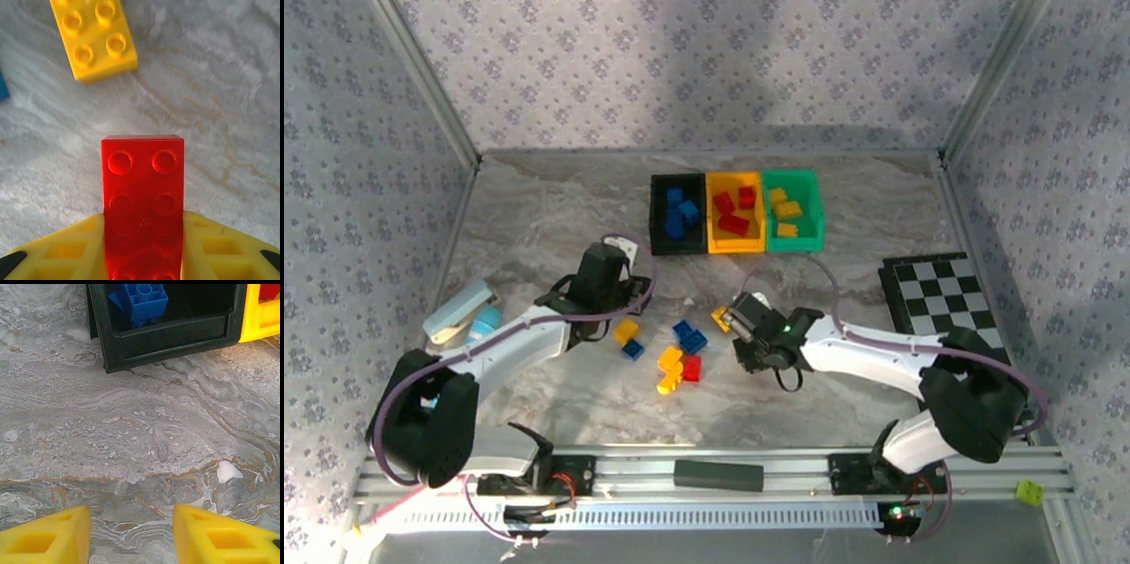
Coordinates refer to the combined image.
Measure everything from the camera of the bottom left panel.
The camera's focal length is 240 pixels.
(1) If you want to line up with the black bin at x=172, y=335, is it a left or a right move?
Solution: right
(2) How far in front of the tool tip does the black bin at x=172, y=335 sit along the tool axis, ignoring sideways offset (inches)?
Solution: 5.3
